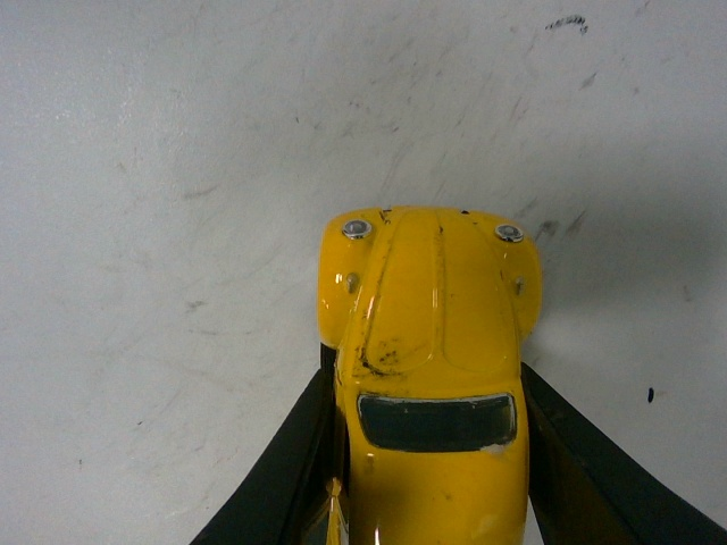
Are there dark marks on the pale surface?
Yes, there are several dark scuffs and specks on it.
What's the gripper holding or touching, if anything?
A yellow toy car
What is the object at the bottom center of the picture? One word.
Car
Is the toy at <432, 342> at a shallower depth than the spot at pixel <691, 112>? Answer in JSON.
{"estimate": true}
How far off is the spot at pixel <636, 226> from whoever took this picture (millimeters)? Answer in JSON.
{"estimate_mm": 112}
